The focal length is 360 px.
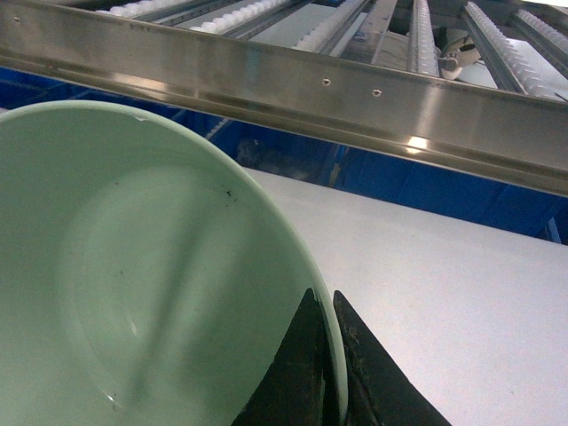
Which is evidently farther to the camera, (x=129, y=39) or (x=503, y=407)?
(x=129, y=39)

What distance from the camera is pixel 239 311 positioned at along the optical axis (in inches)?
4.59

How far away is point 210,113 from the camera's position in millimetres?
447

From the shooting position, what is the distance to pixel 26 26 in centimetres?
44.7

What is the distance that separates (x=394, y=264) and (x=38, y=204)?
37.8cm

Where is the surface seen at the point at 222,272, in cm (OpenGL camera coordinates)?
(-2.3, -1.7, -11.8)

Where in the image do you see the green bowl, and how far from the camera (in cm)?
(133, 283), 12.6 cm

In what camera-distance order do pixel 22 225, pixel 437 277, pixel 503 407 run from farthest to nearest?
pixel 437 277 > pixel 503 407 > pixel 22 225

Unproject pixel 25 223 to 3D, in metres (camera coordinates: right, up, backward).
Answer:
(-0.087, -0.001, -0.115)

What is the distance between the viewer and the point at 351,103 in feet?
1.304

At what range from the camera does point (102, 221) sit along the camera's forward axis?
0.121 metres

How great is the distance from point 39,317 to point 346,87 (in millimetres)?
350

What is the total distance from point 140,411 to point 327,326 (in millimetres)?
85

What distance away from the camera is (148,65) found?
0.437m

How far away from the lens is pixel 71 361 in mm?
127

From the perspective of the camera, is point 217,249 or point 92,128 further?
point 217,249

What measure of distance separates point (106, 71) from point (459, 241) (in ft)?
1.684

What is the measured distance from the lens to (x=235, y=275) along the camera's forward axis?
0.115 m
